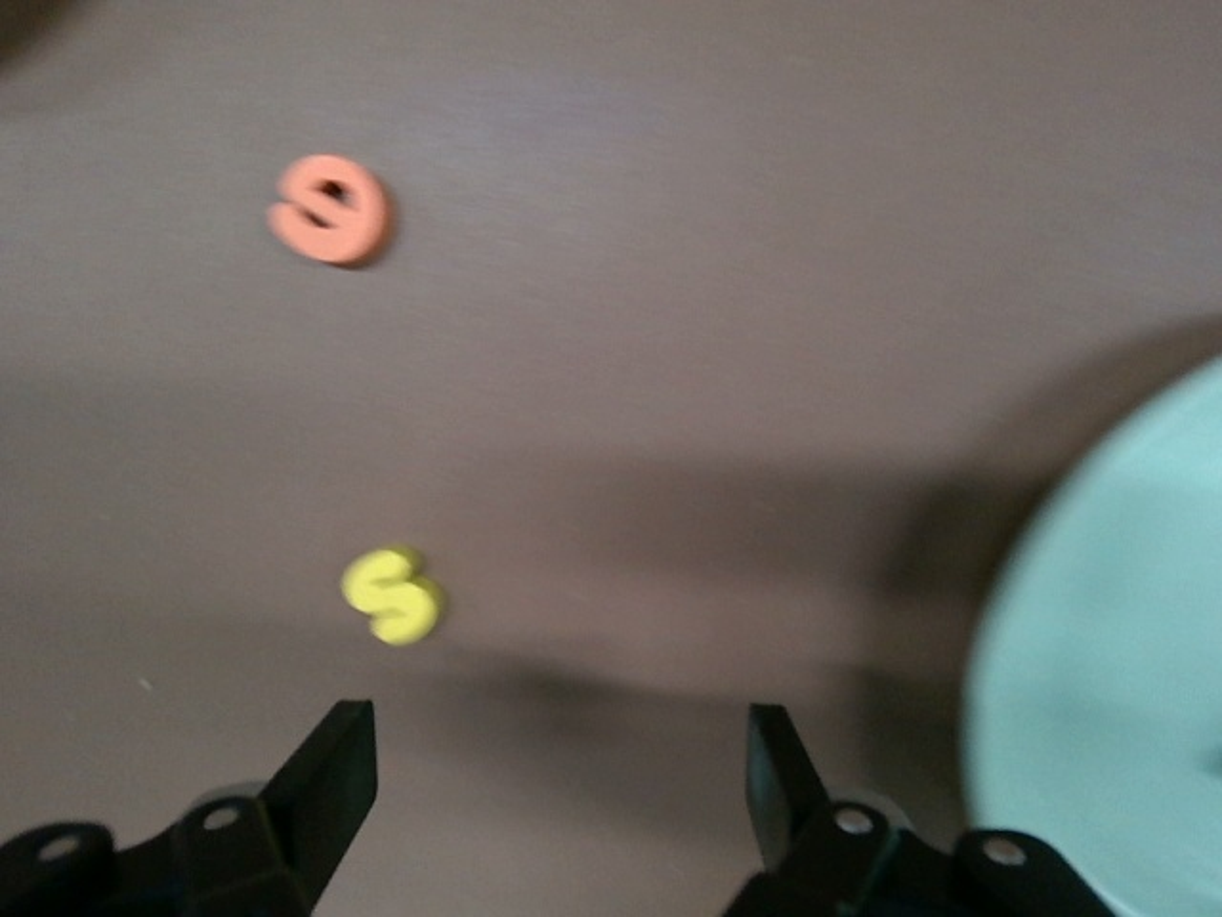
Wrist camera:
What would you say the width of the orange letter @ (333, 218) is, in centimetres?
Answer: roughly 2.8 cm
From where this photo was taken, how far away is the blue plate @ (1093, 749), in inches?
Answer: roughly 7.6 in
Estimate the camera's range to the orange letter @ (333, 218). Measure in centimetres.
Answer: roughly 18.3 cm
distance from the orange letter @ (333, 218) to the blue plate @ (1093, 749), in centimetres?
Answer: roughly 23.9 cm
